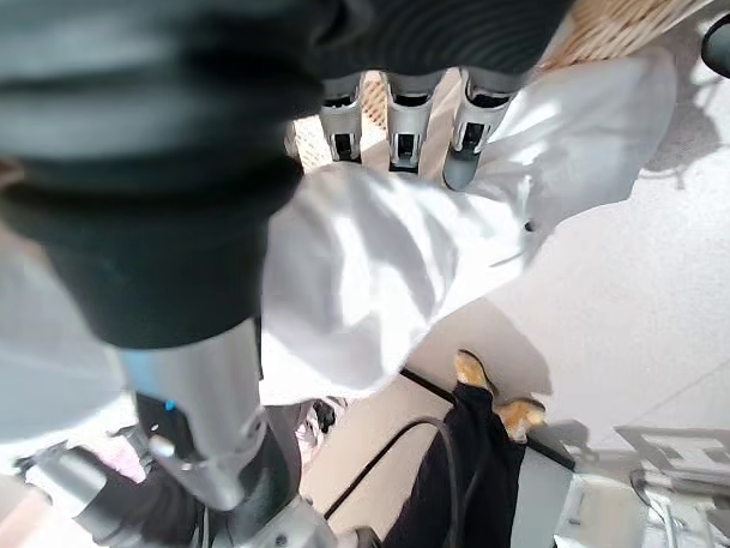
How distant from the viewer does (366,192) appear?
163mm

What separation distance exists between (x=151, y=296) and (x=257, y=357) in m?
0.04

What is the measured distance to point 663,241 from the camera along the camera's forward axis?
0.62 m

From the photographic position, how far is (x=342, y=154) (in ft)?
0.57

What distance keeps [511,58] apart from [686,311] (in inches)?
32.03

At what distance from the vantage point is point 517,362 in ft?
3.44

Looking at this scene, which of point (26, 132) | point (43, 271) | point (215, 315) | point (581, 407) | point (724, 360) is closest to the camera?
point (26, 132)

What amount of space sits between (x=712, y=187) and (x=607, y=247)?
0.17 meters

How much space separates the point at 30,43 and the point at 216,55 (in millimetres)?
20

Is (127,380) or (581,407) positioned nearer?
(127,380)

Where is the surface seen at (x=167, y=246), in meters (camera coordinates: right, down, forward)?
(-0.031, -0.004, 0.059)

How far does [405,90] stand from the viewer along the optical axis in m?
0.13

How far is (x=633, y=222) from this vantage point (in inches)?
24.47

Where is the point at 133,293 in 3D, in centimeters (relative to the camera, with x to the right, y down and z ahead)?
(-4.0, 0.3, 6.4)

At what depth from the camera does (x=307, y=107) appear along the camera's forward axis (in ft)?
0.20

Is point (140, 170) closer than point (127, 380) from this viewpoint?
Yes

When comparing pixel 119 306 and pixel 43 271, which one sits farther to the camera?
pixel 43 271

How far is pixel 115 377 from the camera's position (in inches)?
4.86

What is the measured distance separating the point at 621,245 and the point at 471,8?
2.364ft

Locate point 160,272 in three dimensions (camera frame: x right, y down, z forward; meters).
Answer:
(-0.034, 0.000, 0.062)

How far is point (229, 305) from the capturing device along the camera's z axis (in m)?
0.07

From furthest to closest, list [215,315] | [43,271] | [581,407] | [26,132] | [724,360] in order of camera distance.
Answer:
[581,407]
[724,360]
[43,271]
[215,315]
[26,132]
